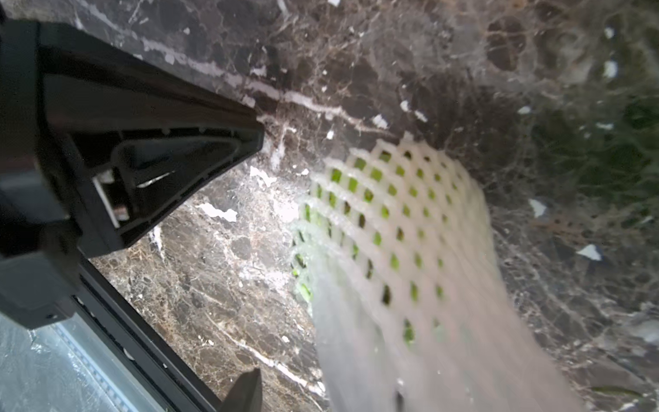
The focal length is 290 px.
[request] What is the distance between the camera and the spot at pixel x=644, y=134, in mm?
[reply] 125
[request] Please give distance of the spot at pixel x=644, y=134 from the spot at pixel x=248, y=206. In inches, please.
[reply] 7.4
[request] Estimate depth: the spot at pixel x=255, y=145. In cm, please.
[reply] 14.3
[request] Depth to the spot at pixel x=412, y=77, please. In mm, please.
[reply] 146
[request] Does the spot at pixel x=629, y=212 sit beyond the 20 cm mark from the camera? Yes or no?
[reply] No.
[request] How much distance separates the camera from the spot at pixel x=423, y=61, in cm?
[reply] 14.3
